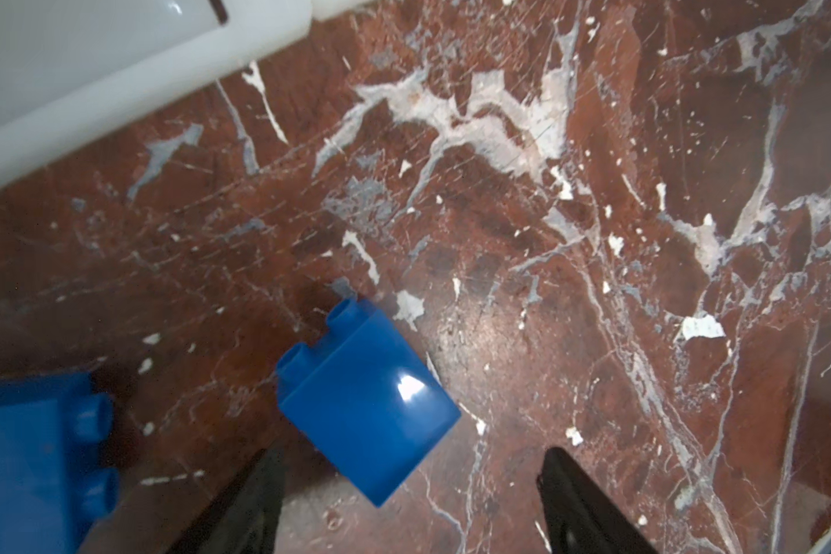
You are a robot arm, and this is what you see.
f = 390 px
the blue brick span across: 1.6 in
the blue brick depth from viewpoint: 3.8 in
